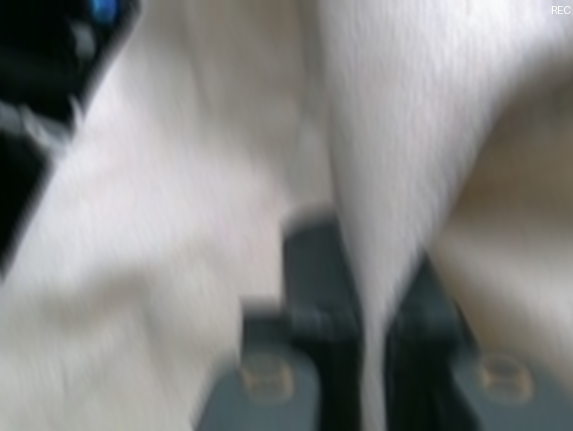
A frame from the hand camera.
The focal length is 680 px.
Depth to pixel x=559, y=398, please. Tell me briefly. The image puts pixel x=559, y=398 at a depth of 6.7 centimetres.
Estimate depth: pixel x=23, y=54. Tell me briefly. The image puts pixel x=23, y=54 at a depth of 143.3 centimetres.
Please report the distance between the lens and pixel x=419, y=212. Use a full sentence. Seen from the camera, pixel x=419, y=212 lies at a depth of 9.0 centimetres.
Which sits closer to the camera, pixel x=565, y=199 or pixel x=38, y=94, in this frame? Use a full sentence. Between pixel x=565, y=199 and pixel x=38, y=94, the lens is nearest to pixel x=565, y=199.
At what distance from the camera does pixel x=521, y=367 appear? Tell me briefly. The distance between the lens and pixel x=521, y=367 is 7.3 centimetres.
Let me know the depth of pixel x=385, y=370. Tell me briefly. The image puts pixel x=385, y=370 at a depth of 8.3 centimetres.
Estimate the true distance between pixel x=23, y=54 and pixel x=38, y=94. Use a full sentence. Pixel x=38, y=94 lies at a distance from pixel x=23, y=54 of about 9.0 centimetres.
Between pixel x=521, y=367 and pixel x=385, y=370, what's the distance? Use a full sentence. Pixel x=385, y=370 lies at a distance from pixel x=521, y=367 of about 1.7 centimetres.
